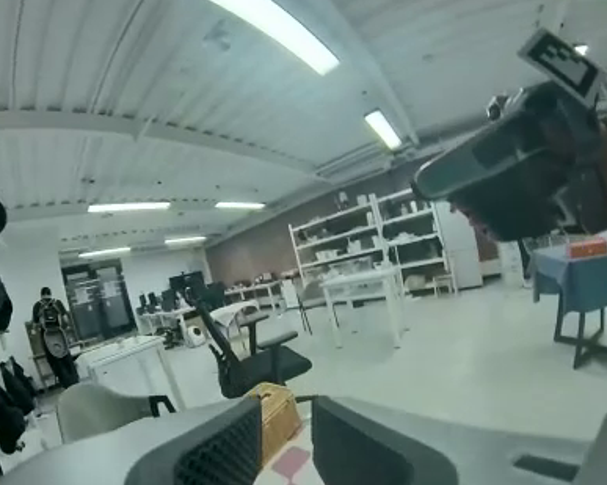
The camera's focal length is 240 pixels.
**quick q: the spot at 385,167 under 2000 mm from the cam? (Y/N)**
N

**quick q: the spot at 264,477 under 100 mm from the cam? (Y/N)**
N

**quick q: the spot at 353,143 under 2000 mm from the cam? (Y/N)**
N

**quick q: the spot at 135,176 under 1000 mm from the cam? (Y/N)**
N

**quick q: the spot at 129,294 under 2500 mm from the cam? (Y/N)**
N

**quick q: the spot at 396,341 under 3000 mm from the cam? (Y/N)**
Y

